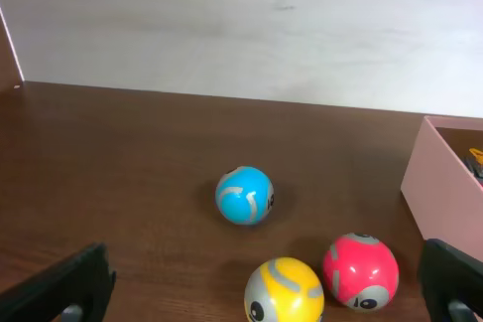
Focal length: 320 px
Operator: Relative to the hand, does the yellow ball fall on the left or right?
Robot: right
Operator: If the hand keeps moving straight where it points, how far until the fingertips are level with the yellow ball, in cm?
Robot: 7.9
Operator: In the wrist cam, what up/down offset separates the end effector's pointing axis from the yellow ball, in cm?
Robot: 11.8 down
